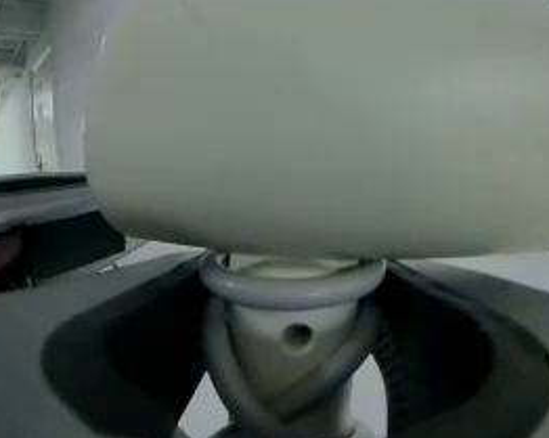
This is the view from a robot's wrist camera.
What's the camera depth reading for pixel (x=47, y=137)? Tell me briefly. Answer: The camera is separated from pixel (x=47, y=137) by 2.62 m.
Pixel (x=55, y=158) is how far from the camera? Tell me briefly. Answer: The range from the camera to pixel (x=55, y=158) is 2.50 m.
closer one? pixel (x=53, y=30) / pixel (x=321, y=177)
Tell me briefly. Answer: In the depth comparison of pixel (x=53, y=30) and pixel (x=321, y=177), the closer one is pixel (x=321, y=177).
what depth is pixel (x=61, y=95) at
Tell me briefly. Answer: In this image, the depth of pixel (x=61, y=95) is roughly 2.15 m.
